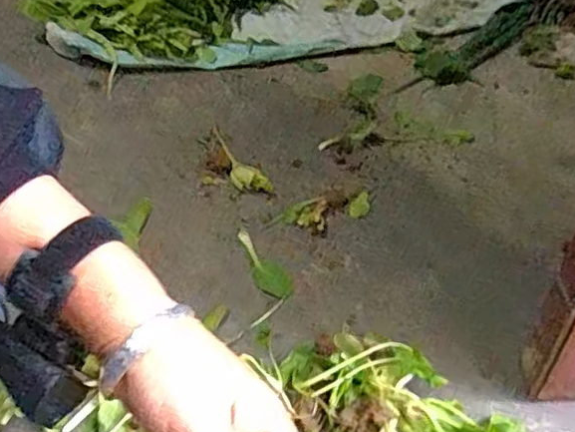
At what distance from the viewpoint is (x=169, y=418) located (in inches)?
11.07

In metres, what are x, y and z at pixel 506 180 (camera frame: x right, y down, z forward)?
(0.271, -0.044, 0.765)

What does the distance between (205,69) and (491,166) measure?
0.46 meters

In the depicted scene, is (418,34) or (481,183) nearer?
(481,183)

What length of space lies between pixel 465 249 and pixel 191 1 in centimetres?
62.3

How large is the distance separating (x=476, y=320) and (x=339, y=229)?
188 mm

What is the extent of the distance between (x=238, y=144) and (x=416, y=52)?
335mm

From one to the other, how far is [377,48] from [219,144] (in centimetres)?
33.4

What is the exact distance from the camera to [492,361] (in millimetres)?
581

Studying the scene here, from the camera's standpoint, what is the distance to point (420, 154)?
0.81m

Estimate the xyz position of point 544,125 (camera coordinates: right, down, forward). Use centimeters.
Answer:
(34.9, -12.3, 84.3)

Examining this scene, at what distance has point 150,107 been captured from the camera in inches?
36.12

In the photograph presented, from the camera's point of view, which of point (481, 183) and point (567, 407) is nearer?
point (567, 407)

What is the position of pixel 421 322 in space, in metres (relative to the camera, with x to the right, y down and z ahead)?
(0.135, 0.108, 0.621)

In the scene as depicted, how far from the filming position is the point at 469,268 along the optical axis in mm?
665

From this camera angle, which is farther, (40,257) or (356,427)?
(356,427)

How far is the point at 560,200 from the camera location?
0.73 m

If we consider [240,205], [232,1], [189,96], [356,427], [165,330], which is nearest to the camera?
[165,330]

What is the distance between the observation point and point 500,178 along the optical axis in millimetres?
768

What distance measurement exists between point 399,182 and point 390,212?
0.06 meters

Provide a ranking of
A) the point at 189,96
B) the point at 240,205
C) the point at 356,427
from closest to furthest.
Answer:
the point at 356,427
the point at 240,205
the point at 189,96

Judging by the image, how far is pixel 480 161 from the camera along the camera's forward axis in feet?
2.60

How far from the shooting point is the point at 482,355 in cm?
58.8
